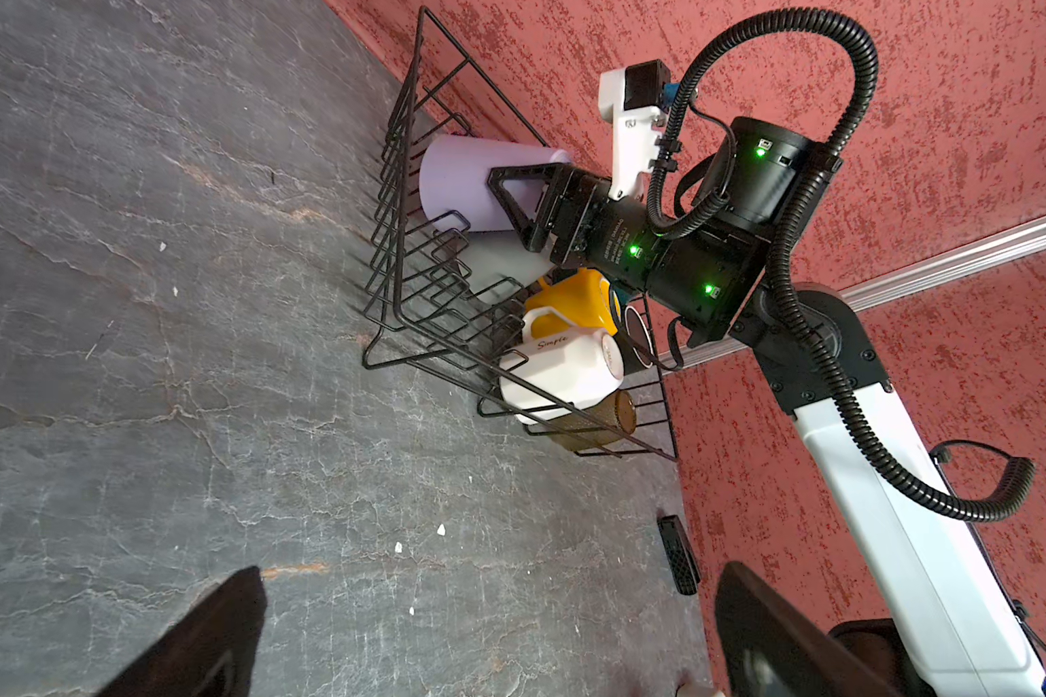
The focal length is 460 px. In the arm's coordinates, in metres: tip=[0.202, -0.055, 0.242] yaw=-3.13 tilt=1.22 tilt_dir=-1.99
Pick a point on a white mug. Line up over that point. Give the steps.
White mug: at (554, 377)
Where the gripper would land: (122, 623)
Offset right in the picture ≈ 0.269 m
Offset up in the picture ≈ 0.193 m
Picture right, in the arm's axes = (cos(yaw), sin(yaw)) = (cos(-3.13), sin(-3.13)) = (-1.000, -0.012)
Picture up, in the arm's axes = (-sin(yaw), cos(yaw)) = (0.012, -1.000)
Move = offset right × picture right + offset up × picture up = 0.269 × (-1.000, -0.012) + 0.193 × (0.012, -1.000) = (-0.267, -0.196) m
New position = tip + move = (0.202, -0.055) + (-0.267, -0.196) = (-0.065, -0.251) m
Length of the move = √((-0.267)² + (-0.196)²) = 0.331 m
Already lined up (within 0.02 m)? 0.331 ≥ 0.02, so no
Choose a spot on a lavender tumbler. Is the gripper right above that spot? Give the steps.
Lavender tumbler: at (463, 181)
Where the gripper would land: (122, 623)
Offset right in the picture ≈ 0.119 m
Offset up in the picture ≈ 0.313 m
Picture right, in the arm's axes = (cos(yaw), sin(yaw)) = (cos(-3.13), sin(-3.13)) = (-1.000, -0.012)
Picture up, in the arm's axes = (-sin(yaw), cos(yaw)) = (0.012, -1.000)
Move = offset right × picture right + offset up × picture up = 0.119 × (-1.000, -0.012) + 0.313 × (0.012, -1.000) = (-0.115, -0.314) m
New position = tip + move = (0.202, -0.055) + (-0.115, -0.314) = (0.087, -0.369) m
Length of the move = √((-0.115)² + (-0.314)²) = 0.334 m
Lined up (within 0.02 m)? 0.334 ≥ 0.02, so no
